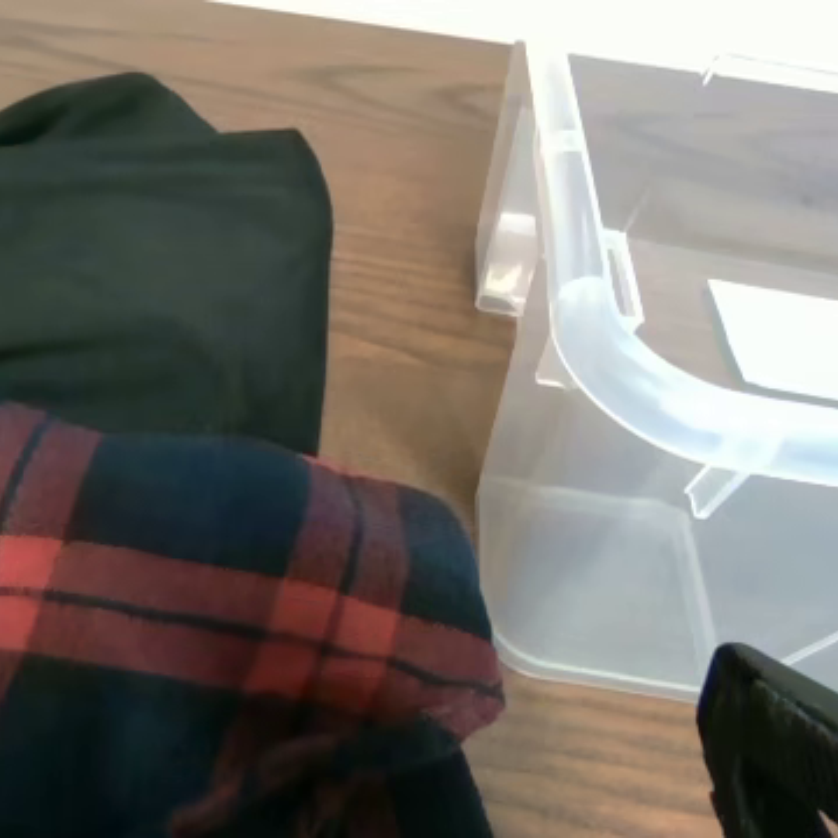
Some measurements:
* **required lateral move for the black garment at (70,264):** Left.
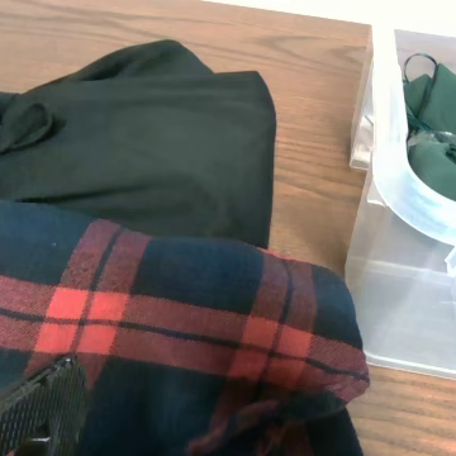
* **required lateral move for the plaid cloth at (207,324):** Left.
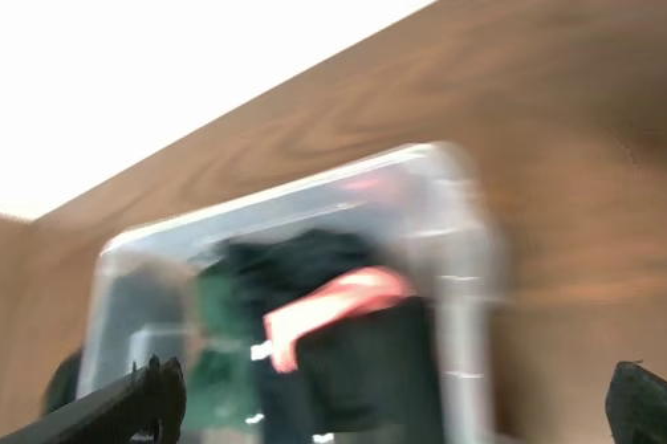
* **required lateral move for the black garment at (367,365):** Left.
